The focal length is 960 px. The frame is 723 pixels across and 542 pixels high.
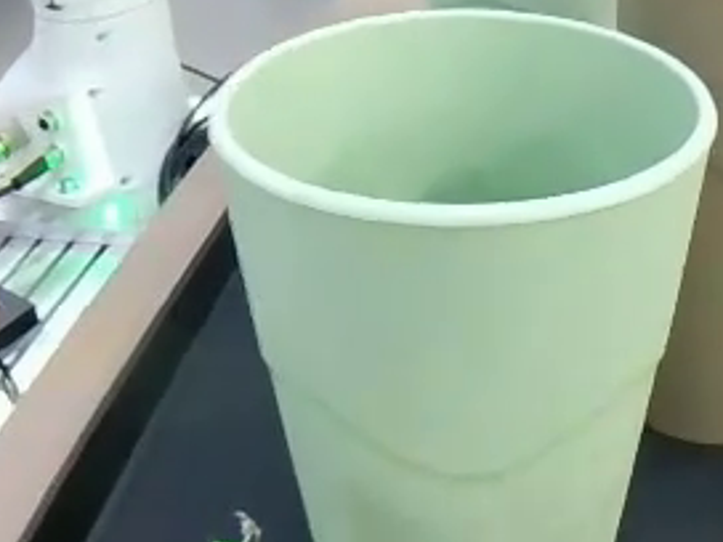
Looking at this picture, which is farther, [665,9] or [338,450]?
[665,9]

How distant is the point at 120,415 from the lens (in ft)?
1.068

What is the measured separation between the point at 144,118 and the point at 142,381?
43.8cm

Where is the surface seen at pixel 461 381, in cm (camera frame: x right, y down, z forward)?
(1.5, 1.7, 14.5)

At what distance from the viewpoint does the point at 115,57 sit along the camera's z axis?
710mm

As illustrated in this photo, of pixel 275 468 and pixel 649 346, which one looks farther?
pixel 275 468

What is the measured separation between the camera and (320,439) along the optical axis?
0.172 m

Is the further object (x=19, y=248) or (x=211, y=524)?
(x=19, y=248)

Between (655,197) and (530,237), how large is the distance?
0.022 meters

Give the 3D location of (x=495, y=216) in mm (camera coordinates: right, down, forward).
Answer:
(18, -7, 128)

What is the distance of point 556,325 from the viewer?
140mm

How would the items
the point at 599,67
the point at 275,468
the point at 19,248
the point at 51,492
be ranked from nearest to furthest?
the point at 599,67
the point at 51,492
the point at 275,468
the point at 19,248

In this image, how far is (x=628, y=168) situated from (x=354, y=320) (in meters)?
0.072

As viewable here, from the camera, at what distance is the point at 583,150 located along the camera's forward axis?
193mm

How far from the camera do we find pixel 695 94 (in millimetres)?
159

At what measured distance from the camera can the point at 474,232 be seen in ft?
0.419

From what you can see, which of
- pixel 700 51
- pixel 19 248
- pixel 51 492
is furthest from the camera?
pixel 19 248

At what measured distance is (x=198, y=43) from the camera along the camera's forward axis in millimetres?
3102

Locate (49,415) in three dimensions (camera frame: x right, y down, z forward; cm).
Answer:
(-11.6, 5.2, 34.2)

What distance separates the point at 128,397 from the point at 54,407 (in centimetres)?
3.6

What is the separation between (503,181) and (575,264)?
0.249 ft

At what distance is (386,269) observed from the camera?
0.135 m

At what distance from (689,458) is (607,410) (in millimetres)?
160
